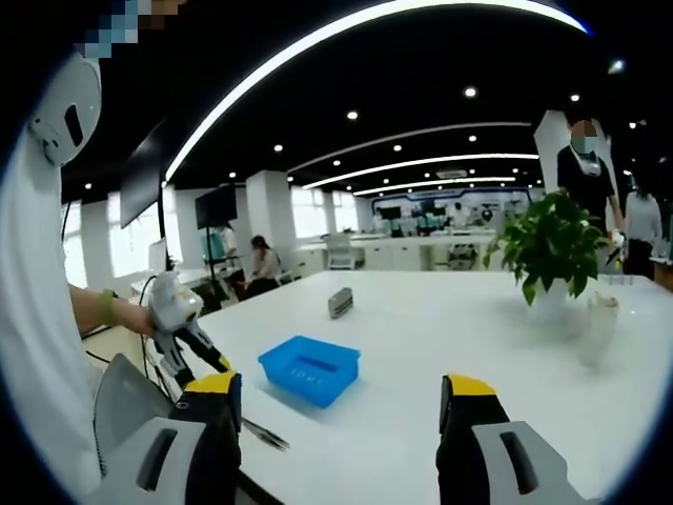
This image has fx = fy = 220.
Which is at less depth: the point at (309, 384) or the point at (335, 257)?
The point at (309, 384)
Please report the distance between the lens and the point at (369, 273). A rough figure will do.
1.3 meters
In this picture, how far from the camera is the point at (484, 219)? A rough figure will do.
4.4 meters
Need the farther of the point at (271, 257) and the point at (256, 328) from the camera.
The point at (271, 257)
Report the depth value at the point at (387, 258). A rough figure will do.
2.9 meters
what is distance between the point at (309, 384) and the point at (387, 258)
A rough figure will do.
2.7 meters
